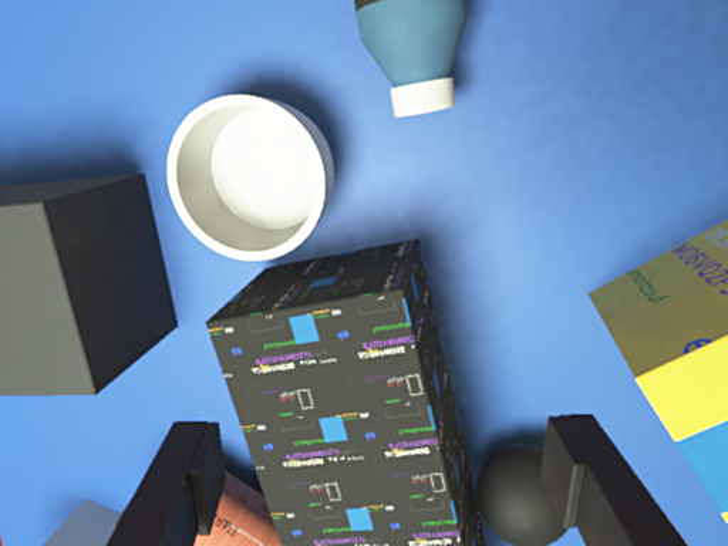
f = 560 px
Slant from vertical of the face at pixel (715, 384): 90 deg
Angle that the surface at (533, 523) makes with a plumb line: 81 deg
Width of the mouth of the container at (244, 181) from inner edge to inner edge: 7.5 cm
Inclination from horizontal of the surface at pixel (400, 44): 30 deg
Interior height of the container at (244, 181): 3.6 cm
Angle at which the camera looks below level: 69 deg
